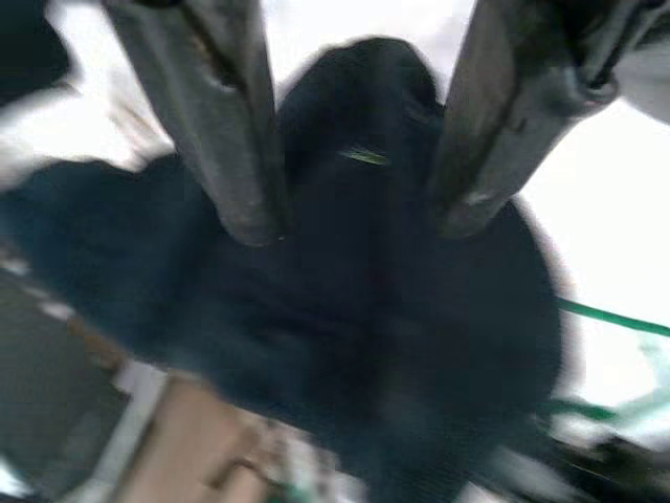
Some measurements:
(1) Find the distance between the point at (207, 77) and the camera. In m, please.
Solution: ~0.067 m.
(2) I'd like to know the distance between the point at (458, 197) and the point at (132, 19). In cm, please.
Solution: ~6.4 cm.
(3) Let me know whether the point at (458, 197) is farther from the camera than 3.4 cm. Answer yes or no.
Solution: Yes.
